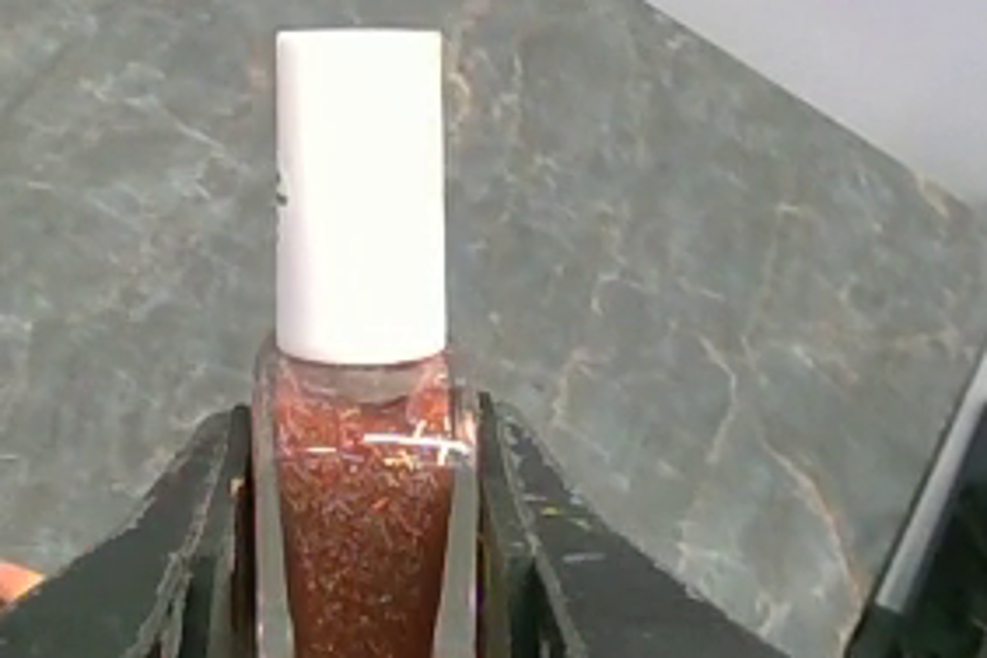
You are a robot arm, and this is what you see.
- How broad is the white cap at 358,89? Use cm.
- 1.5cm
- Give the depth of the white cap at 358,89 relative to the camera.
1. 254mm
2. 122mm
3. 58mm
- 2
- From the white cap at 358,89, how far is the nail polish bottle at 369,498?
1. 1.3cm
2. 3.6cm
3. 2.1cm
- 2
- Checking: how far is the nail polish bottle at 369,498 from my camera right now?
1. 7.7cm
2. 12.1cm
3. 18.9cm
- 2
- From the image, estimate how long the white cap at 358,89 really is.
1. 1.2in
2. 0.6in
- 1
